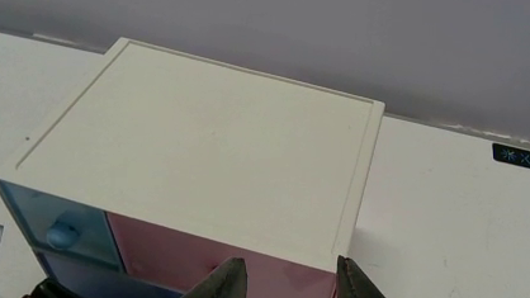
Current distance from fingertips to the blue drawer near (55, 223)? 24.6 cm
